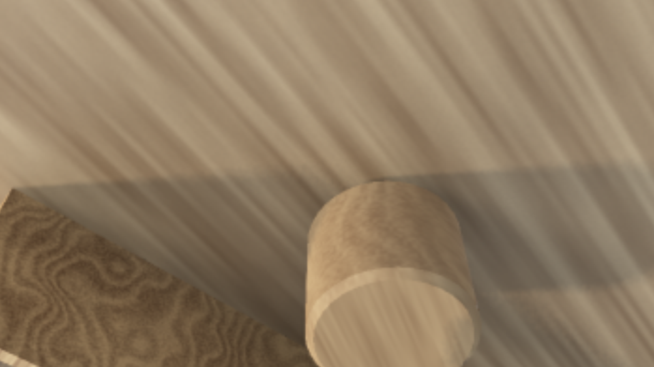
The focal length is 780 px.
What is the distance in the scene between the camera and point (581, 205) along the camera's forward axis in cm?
14.7

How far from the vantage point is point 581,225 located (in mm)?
150

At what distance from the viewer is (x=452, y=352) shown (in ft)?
0.433

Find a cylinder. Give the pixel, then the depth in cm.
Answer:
[388,289], 12.4 cm

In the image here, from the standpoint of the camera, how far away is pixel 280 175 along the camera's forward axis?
0.469 ft

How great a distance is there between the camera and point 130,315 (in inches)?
5.60

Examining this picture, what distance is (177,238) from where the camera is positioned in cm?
15.1

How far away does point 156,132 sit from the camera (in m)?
0.138

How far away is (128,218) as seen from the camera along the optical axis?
0.488ft
